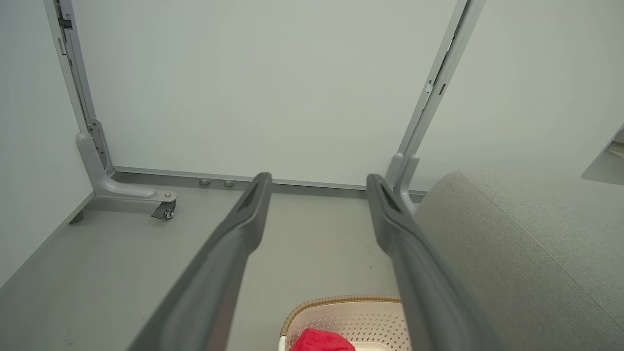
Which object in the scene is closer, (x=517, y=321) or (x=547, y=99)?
(x=517, y=321)

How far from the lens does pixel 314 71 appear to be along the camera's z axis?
701 mm

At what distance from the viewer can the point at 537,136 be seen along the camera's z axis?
927mm

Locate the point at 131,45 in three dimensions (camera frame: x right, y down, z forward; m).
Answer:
(-0.478, -0.372, 0.602)

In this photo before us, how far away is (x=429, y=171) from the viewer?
3.171 feet

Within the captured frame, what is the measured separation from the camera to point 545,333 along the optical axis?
14.70 inches

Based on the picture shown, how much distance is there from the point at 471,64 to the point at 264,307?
946 millimetres

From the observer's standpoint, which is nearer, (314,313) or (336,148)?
(314,313)

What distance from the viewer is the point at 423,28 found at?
2.188ft

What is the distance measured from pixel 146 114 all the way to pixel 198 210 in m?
0.34

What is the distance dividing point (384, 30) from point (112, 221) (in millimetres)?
983

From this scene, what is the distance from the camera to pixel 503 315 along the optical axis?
445mm

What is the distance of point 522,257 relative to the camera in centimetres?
43.9

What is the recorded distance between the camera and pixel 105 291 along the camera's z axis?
21.19 inches

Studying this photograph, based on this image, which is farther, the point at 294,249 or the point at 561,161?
the point at 561,161

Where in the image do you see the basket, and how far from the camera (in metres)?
[341, 317], 0.507 metres

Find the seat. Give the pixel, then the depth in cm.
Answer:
(511, 253), 45.7 cm

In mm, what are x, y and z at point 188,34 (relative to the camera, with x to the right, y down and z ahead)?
(-325, -399, 607)

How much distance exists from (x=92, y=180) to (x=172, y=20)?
0.49m
